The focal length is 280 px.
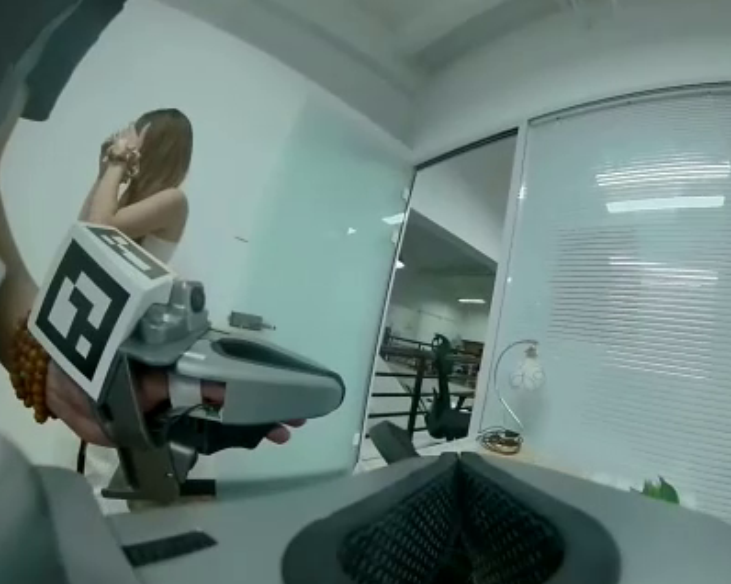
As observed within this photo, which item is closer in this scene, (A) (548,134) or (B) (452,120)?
(A) (548,134)

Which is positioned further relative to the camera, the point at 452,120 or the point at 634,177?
the point at 452,120

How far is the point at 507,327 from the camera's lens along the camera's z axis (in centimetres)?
102.8

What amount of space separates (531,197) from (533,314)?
563 millimetres

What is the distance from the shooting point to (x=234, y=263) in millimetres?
1452

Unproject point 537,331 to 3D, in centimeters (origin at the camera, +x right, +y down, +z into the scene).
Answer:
(64.4, 14.7, 90.5)

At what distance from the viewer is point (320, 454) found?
5.481ft

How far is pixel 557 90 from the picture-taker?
1.04 metres

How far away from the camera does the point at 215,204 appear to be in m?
1.39

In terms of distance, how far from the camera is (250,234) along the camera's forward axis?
148.4 cm

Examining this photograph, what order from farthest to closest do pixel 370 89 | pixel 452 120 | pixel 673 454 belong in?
pixel 370 89 → pixel 452 120 → pixel 673 454

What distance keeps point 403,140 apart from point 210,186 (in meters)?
1.52

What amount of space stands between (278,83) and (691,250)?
209.7 cm

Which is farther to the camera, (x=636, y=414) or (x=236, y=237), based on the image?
(x=236, y=237)

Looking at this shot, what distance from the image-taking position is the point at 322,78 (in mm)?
1870

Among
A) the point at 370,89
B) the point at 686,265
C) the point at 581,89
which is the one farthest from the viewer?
the point at 370,89

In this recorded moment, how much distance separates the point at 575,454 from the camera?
2.130 feet

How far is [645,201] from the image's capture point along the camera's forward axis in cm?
63.1

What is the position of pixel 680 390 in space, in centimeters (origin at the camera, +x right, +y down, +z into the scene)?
(87.3, 27.8, 42.4)

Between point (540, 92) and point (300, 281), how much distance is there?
169.5 cm

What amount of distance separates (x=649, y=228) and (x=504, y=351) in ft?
2.41

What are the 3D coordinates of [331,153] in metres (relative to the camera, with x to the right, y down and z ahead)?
(-0.235, -0.832, 1.663)

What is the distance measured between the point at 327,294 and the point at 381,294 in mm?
372
